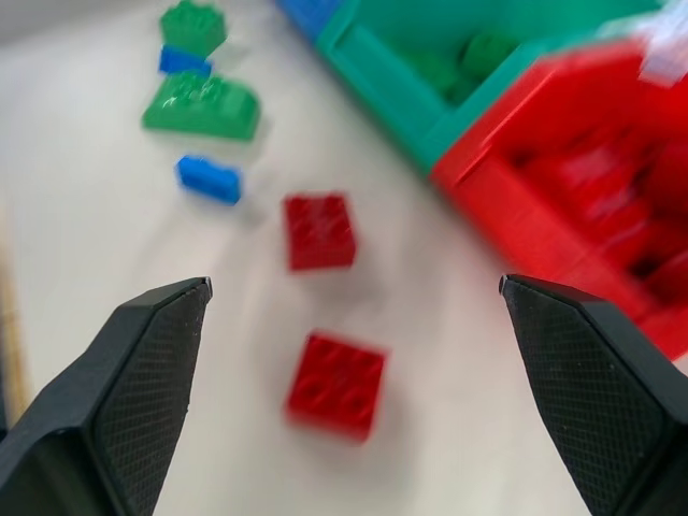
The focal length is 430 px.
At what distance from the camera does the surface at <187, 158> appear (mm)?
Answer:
206mm.
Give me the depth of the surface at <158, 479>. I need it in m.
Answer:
0.072m.
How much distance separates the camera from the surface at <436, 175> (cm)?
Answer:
20.9cm.
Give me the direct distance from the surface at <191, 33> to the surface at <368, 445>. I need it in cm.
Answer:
25.7cm.
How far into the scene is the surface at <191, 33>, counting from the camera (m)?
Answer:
0.264m.
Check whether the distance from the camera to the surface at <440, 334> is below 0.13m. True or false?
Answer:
False.
